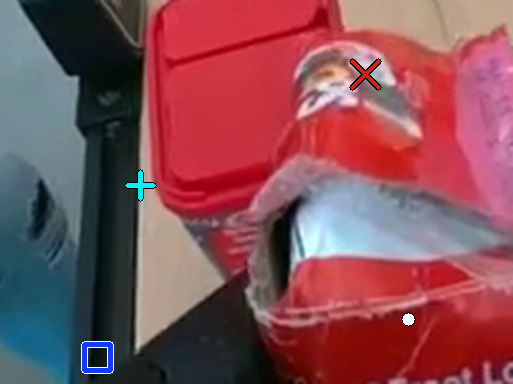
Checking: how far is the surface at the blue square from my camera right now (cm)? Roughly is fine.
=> 25 centimetres
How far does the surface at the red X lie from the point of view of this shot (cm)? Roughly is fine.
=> 9 centimetres
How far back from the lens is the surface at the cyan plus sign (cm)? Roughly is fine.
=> 28 centimetres
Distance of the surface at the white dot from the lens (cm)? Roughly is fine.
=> 7 centimetres
